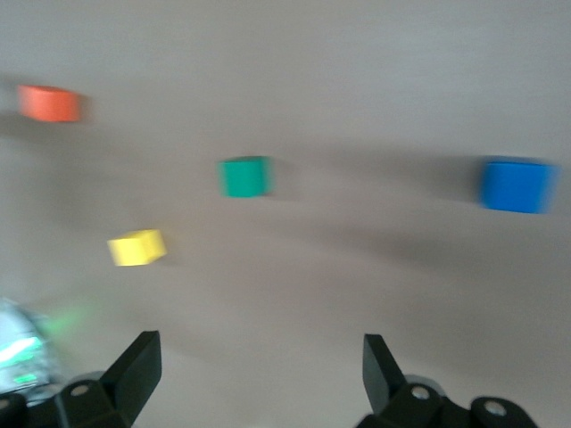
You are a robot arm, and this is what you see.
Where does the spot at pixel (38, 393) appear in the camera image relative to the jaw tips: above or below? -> below
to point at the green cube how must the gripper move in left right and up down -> 4.3cm to the left; 7.7cm up
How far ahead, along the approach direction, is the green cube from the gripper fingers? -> around 30.3cm
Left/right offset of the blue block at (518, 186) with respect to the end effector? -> 24.0cm to the right
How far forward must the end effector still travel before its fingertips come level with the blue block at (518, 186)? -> around 18.0cm
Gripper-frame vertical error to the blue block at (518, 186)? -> 6.7cm up
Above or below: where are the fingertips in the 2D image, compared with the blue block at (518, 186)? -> below
